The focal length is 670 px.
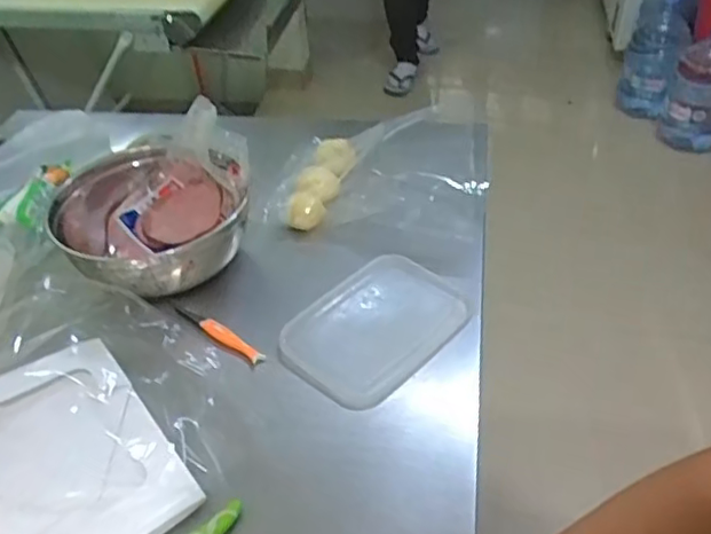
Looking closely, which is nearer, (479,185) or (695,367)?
(479,185)

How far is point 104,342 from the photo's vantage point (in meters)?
0.71

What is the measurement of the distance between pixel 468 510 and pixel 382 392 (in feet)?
0.50

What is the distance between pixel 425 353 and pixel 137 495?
313 mm

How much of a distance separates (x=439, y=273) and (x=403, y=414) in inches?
8.39

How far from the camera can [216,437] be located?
609 millimetres

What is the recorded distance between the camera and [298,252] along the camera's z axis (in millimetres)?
887

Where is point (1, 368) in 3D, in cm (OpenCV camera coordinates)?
(-34.6, 9.9, 65.8)

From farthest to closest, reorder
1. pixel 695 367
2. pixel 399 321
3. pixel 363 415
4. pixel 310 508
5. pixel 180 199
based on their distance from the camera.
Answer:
pixel 695 367, pixel 180 199, pixel 399 321, pixel 363 415, pixel 310 508

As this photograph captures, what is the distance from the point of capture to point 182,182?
2.908 feet

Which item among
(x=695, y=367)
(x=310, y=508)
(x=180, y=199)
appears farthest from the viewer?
(x=695, y=367)

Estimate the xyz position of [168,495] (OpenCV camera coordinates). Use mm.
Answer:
(-160, 196, 578)

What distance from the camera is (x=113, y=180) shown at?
0.88 m

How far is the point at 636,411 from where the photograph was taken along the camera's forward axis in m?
2.01

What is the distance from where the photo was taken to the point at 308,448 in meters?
0.62

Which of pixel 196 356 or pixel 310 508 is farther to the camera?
pixel 196 356

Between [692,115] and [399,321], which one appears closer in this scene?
[399,321]

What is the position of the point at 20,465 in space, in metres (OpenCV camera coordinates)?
(-0.303, 0.179, 0.607)

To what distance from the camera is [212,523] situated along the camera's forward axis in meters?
0.56

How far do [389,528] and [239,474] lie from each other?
13.8cm

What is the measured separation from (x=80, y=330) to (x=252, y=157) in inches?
13.92

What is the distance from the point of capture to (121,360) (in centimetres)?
70.2

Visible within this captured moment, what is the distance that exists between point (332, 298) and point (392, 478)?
0.24m
